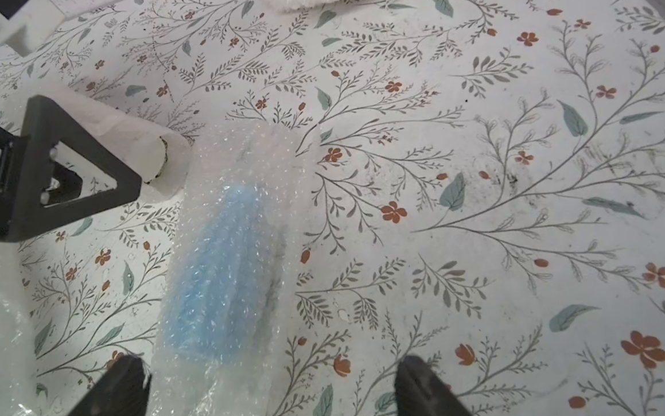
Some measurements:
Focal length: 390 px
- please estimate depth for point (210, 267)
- 29.7 centimetres
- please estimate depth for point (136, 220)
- 37.3 centimetres
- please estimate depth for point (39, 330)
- 33.7 centimetres
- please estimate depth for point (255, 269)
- 32.2 centimetres
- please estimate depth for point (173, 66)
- 46.3 centimetres
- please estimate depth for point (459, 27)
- 40.6 centimetres
